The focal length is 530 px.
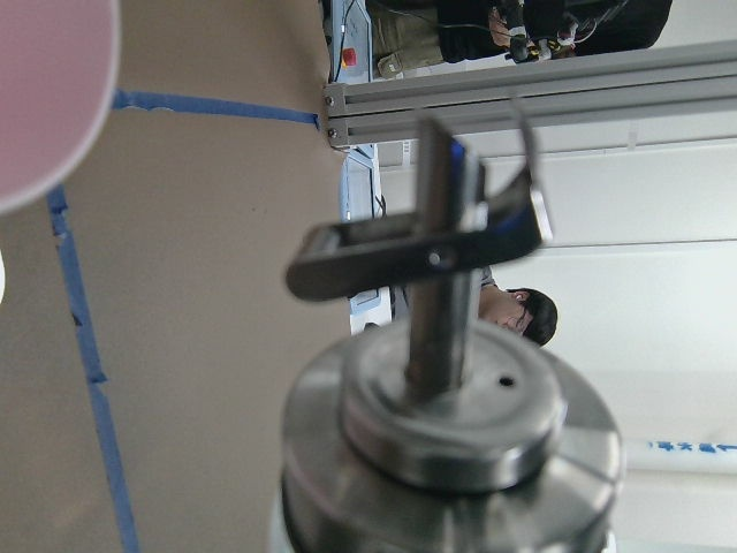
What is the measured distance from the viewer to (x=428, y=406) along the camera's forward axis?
0.433 ft

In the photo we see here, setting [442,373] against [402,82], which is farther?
[402,82]

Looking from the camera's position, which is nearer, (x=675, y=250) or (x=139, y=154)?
(x=139, y=154)

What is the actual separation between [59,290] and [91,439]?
0.231 feet

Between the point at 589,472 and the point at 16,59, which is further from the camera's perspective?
the point at 589,472

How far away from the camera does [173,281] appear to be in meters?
0.31

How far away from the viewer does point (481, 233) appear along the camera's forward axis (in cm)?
12.3

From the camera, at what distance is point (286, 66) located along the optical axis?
479 millimetres

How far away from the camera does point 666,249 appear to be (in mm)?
2290

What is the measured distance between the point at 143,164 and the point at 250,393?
18.7 cm

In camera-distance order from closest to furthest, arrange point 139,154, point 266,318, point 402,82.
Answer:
point 139,154 < point 266,318 < point 402,82

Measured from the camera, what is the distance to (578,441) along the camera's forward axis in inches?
5.22

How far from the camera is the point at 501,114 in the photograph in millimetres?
523

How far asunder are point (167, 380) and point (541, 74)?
426 mm

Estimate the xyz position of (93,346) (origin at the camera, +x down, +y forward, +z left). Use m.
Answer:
(0.033, 0.246, 0.128)

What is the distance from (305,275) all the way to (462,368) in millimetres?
47

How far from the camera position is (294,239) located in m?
0.49

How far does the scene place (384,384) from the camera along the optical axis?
5.50 inches

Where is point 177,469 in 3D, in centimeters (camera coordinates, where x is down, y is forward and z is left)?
(11.2, 30.6, 11.0)

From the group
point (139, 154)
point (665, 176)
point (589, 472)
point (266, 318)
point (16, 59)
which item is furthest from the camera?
point (665, 176)

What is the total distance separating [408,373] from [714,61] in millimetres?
491

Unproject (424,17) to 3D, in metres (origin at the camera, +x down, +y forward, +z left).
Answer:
(-0.710, 1.472, -0.151)

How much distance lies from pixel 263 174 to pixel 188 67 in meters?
0.11
